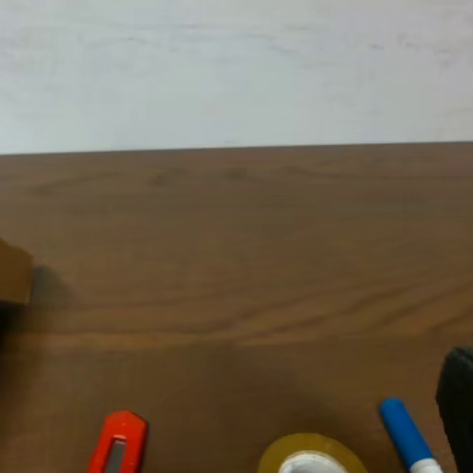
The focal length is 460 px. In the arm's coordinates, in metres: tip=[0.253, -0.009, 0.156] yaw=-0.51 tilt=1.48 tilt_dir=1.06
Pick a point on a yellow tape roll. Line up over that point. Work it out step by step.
Yellow tape roll: at (301, 452)
Where the gripper would land: below the picture
Error right in the picture ≈ 0.052 m
Error up in the picture ≈ 0.082 m
Picture right, in the arm's axes = (cos(yaw), sin(yaw)) = (cos(-0.51), sin(-0.51)) = (0.873, -0.488)
Picture up, in the arm's axes = (-sin(yaw), cos(yaw)) = (0.488, 0.873)
Move = error right × picture right + error up × picture up = 0.052 × (0.873, -0.488) + 0.082 × (0.488, 0.873) = (0.085, 0.046) m
Target = tip + move = (0.253, -0.009) + (0.085, 0.046) = (0.338, 0.037) m
Distance to move = √(0.085² + 0.046²) = 0.097 m
Lined up already (within 0.02 m)? 0.097 ≥ 0.02, so no
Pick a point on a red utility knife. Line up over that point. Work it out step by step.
Red utility knife: at (118, 423)
Where the gripper would land: below the picture
Error right in the picture ≈ -0.048 m
Error up in the picture ≈ 0.105 m
Picture right, in the arm's axes = (cos(yaw), sin(yaw)) = (cos(-0.51), sin(-0.51)) = (0.873, -0.488)
Picture up, in the arm's axes = (-sin(yaw), cos(yaw)) = (0.488, 0.873)
Move = error right × picture right + error up × picture up = -0.048 × (0.873, -0.488) + 0.105 × (0.488, 0.873) = (0.009, 0.115) m
Target = tip + move = (0.253, -0.009) + (0.009, 0.115) = (0.262, 0.106) m
Distance to move = √(0.009² + 0.115²) = 0.115 m
Lined up already (within 0.02 m)? 0.115 ≥ 0.02, so no
